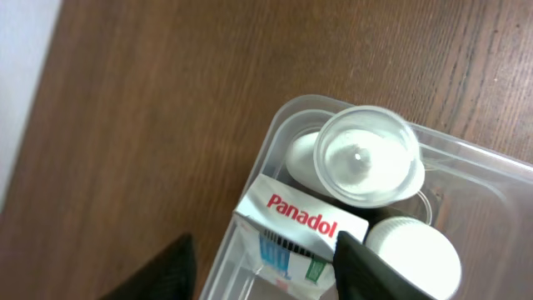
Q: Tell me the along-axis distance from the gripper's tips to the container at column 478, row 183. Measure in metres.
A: 0.09 m
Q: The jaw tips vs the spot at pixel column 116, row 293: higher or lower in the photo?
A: Higher
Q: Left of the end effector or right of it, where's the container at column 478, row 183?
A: Right
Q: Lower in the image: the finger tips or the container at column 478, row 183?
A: The finger tips
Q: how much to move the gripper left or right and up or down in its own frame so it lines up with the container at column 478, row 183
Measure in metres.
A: 0.15 m right / 0.04 m down
